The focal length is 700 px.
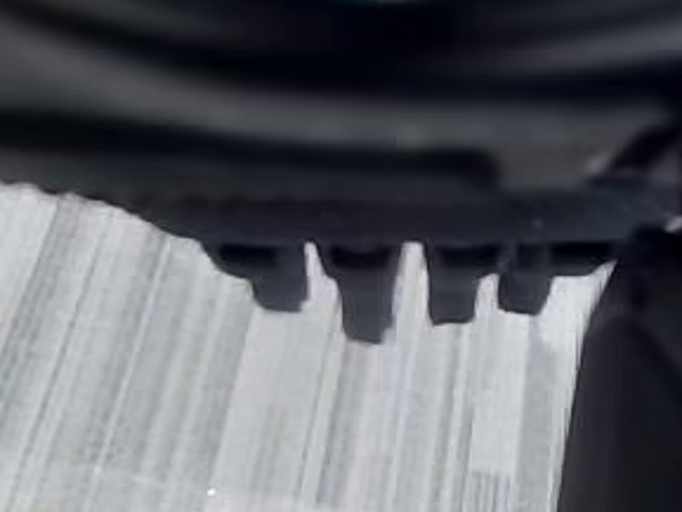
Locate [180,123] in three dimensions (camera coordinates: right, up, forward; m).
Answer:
(-0.010, 0.008, 0.049)

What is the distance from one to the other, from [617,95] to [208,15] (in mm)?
25

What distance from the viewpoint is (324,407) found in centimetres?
58.9

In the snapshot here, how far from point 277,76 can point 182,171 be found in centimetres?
1.0

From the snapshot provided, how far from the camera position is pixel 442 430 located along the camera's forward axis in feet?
1.965

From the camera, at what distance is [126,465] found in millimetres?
544

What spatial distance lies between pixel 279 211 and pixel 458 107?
0.057ft

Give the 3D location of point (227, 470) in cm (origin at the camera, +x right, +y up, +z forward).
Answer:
(-9.0, -17.3, 55.4)

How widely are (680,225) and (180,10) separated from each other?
0.120 ft

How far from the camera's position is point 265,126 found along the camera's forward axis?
1.89 inches

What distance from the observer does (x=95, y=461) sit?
21.35 inches

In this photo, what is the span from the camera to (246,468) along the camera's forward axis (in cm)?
55.8

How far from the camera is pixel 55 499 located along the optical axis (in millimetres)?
528

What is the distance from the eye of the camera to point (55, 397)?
557 mm

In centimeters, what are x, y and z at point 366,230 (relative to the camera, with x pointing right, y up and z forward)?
(0.2, 0.2, 6.0)

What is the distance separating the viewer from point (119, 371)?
1.877 ft
